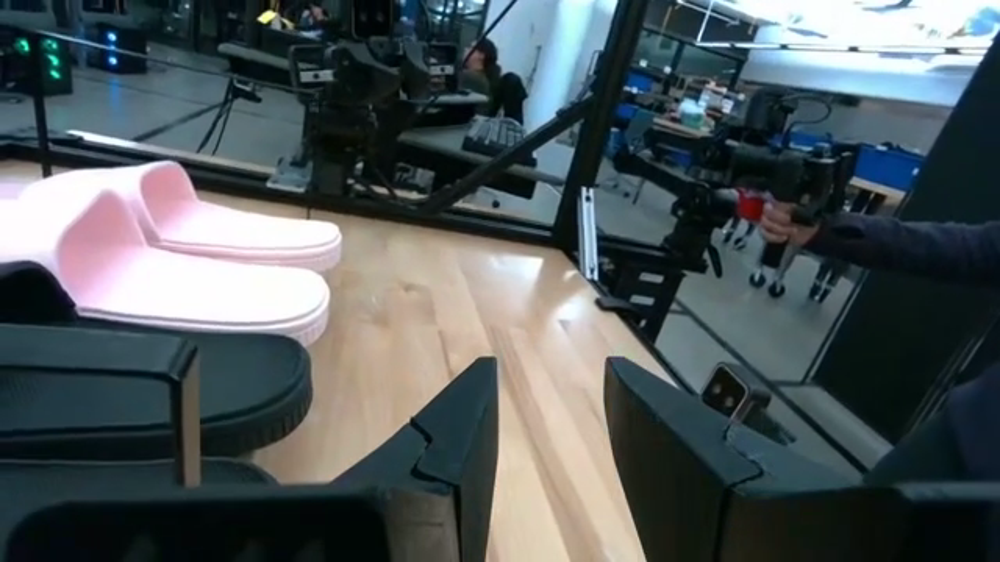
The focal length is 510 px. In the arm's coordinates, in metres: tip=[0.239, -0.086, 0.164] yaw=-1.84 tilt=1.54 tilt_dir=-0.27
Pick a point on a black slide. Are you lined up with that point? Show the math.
Black slide: pixel (88, 419)
Spot straight below the gripper: below the picture
Offset right in the picture ≈ -0.151 m
Offset up in the picture ≈ 0.066 m
Picture right, in the arm's axes = (cos(yaw), sin(yaw)) = (cos(-1.84), sin(-1.84)) = (-0.266, -0.964)
Picture up, in the arm's axes = (-sin(yaw), cos(yaw)) = (0.964, -0.266)
Move = offset right × picture right + offset up × picture up = -0.151 × (-0.266, -0.964) + 0.066 × (0.964, -0.266) = (0.104, 0.128) m
New position = tip + move = (0.239, -0.086) + (0.104, 0.128) = (0.343, 0.042) m
Length of the move = √(0.104² + 0.128²) = 0.165 m
Lined up (within 0.02 m)? 0.165 ≥ 0.02, so no
